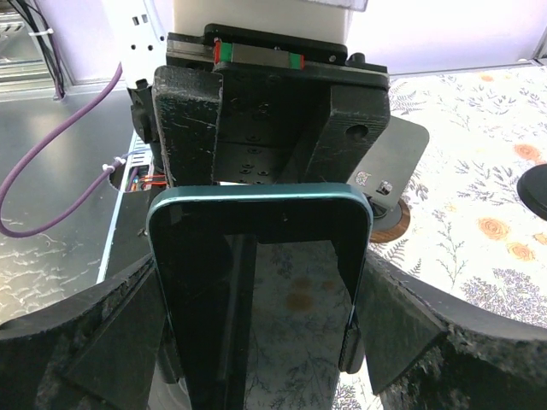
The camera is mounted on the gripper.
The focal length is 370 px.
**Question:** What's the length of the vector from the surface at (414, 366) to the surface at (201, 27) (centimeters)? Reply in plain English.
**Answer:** Straight-line distance, the surface at (414, 366) to the surface at (201, 27): 11.6 cm.

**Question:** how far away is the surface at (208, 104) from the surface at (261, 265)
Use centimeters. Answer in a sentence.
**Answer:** A straight line from the surface at (261, 265) to the surface at (208, 104) would be 5.4 cm long.

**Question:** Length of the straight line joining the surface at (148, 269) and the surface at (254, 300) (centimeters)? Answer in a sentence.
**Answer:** The actual distance between the surface at (148, 269) and the surface at (254, 300) is close to 3.7 cm.

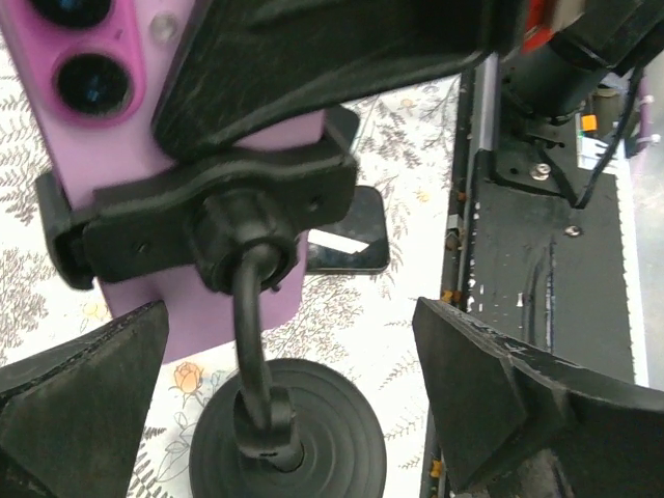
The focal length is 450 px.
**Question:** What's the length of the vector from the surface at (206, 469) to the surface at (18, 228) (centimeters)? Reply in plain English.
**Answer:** Straight-line distance, the surface at (206, 469) to the surface at (18, 228): 21.2 cm.

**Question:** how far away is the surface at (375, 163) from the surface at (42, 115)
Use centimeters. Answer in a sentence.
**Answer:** A straight line from the surface at (42, 115) to the surface at (375, 163) would be 29.9 cm long.

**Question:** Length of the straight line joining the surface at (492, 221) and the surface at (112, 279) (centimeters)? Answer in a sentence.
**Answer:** The actual distance between the surface at (492, 221) and the surface at (112, 279) is close to 31.0 cm.

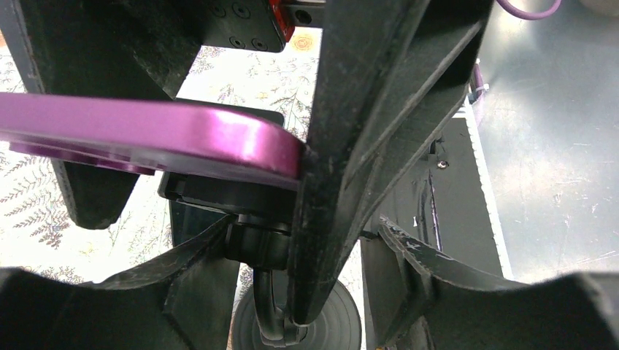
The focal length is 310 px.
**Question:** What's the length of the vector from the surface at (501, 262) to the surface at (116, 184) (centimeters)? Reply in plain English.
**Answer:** Straight-line distance, the surface at (501, 262) to the surface at (116, 184): 34.0 cm.

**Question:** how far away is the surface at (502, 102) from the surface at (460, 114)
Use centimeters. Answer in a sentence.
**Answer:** A straight line from the surface at (460, 114) to the surface at (502, 102) would be 6.5 cm long.

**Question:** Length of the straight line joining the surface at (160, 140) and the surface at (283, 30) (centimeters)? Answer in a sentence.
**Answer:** The actual distance between the surface at (160, 140) and the surface at (283, 30) is close to 7.9 cm.

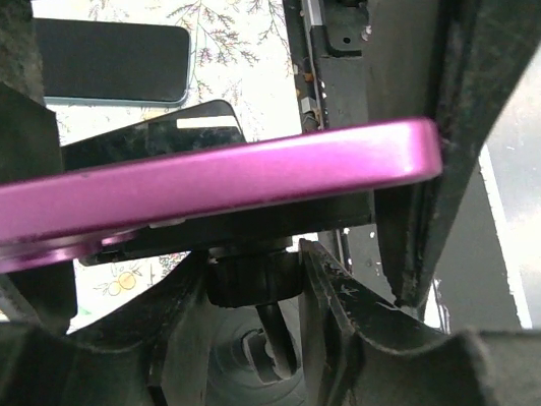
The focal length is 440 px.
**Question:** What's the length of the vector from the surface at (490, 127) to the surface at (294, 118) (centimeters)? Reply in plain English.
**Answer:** Straight-line distance, the surface at (490, 127) to the surface at (294, 118): 29.6 cm.

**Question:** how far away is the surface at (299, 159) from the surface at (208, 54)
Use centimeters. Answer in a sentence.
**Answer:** A straight line from the surface at (208, 54) to the surface at (299, 159) would be 33.7 cm long.

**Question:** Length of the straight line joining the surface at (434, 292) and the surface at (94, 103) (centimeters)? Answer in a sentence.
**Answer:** The actual distance between the surface at (434, 292) and the surface at (94, 103) is close to 29.6 cm.

